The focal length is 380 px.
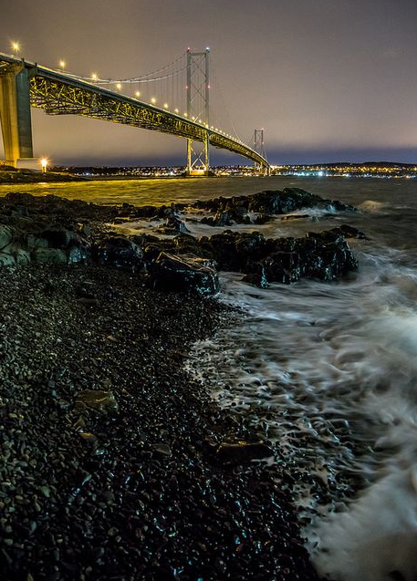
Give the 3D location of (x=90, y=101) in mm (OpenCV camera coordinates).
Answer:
(-10465, -16792, 33317)

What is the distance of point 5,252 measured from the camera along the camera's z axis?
3.65m

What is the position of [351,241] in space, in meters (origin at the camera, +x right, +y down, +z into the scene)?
(3.18, -1.09, 8.33)

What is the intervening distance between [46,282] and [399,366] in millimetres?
3109

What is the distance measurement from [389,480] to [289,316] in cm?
222

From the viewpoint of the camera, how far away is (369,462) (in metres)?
1.92

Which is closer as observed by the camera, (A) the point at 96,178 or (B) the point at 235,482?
(B) the point at 235,482

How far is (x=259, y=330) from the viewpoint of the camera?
3.47 metres

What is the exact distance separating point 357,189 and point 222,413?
1255 inches

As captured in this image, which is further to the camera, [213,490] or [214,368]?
[214,368]

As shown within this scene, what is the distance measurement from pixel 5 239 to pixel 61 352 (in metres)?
2.02

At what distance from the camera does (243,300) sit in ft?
13.9

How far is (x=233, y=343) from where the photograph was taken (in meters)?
3.09

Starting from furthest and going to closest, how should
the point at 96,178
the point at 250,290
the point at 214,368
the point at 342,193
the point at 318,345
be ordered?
the point at 96,178 > the point at 342,193 > the point at 250,290 > the point at 318,345 > the point at 214,368

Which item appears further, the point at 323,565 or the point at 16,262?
the point at 16,262

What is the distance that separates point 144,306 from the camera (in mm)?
3521

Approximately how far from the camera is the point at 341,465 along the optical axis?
1842 millimetres

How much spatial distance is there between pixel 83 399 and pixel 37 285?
5.58 ft

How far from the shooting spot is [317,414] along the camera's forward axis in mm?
2267

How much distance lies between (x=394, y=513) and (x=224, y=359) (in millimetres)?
1392

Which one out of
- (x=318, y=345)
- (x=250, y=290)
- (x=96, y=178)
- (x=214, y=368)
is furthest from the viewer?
(x=96, y=178)

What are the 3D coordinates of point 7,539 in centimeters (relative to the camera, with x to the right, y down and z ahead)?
(-63, 79, 118)

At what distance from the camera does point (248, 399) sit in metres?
2.30
